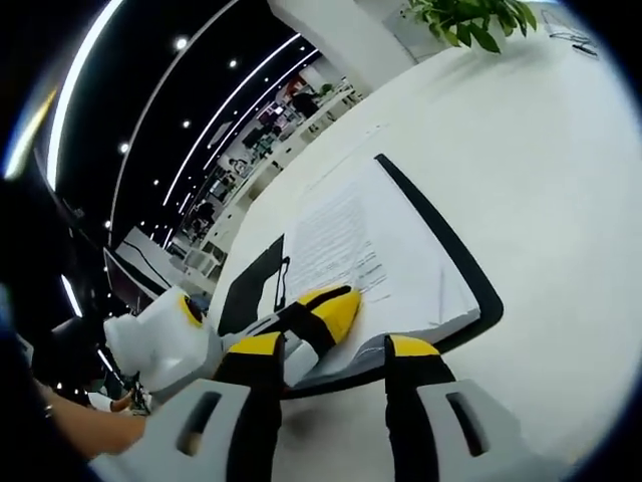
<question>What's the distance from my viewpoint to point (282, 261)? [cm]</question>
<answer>33.8 cm</answer>
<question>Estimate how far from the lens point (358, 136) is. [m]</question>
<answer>0.495 m</answer>
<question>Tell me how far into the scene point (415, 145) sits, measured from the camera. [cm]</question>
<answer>27.5 cm</answer>
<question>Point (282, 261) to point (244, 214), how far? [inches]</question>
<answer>94.5 in</answer>
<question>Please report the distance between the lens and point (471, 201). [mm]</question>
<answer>156 mm</answer>
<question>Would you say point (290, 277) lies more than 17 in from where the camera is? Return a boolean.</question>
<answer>False</answer>
